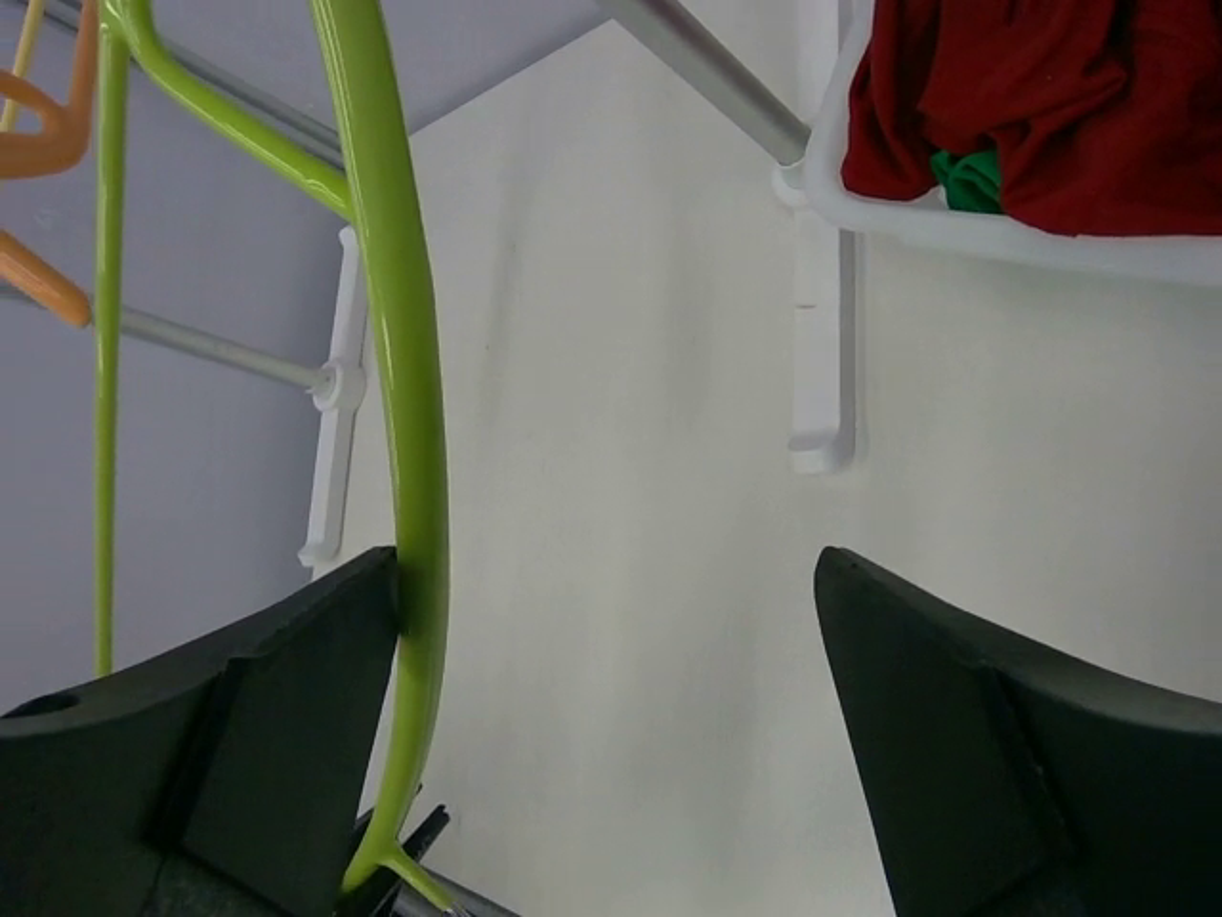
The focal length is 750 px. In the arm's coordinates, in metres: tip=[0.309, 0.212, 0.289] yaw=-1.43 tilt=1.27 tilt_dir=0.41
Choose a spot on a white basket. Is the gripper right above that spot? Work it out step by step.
White basket: pixel (1186, 258)
Where the gripper would land: (1006, 637)
Offset right in the image ≈ 0.099 m
Offset up in the image ≈ 0.109 m
Image right, in the arm's axes = (cos(yaw), sin(yaw)) = (cos(-1.43), sin(-1.43)) = (0.140, -0.990)
Image up, in the arm's axes = (-sin(yaw), cos(yaw)) = (0.990, 0.140)
Move = offset right × image right + offset up × image up = 0.099 × (0.140, -0.990) + 0.109 × (0.990, 0.140) = (0.122, -0.083) m
Goal = tip + move = (0.309, 0.212) + (0.122, -0.083) = (0.431, 0.129) m
Length of the move = √(0.122² + (-0.083)²) = 0.148 m
Lined up (within 0.02 m)? 0.148 ≥ 0.02, so no
